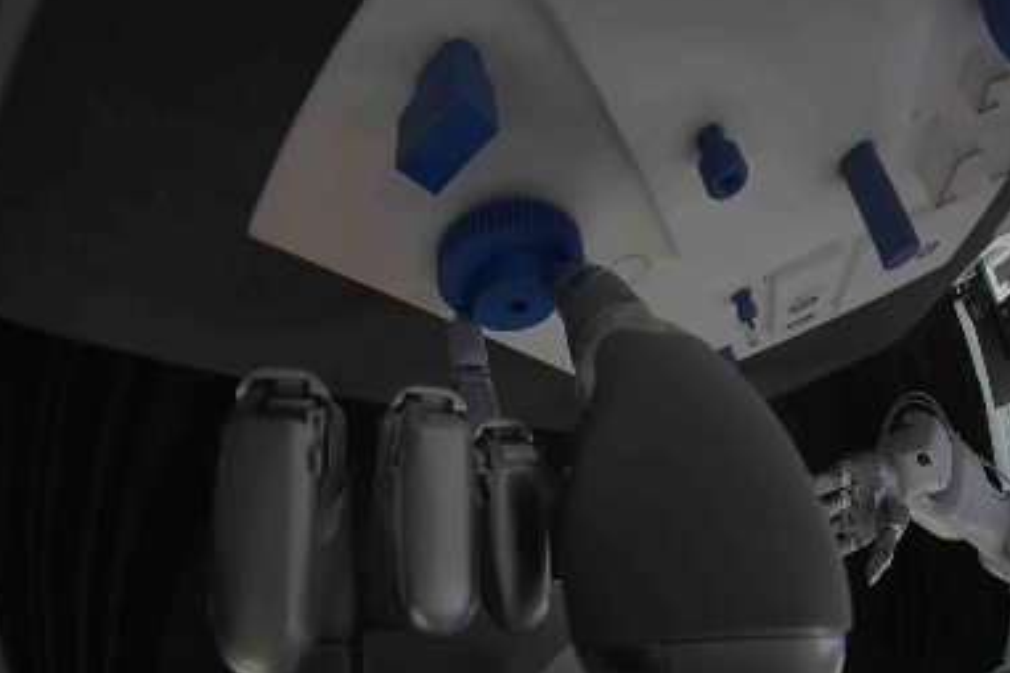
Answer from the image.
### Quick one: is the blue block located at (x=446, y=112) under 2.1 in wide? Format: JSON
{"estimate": true}

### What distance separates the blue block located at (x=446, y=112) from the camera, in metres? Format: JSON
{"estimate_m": 0.062}

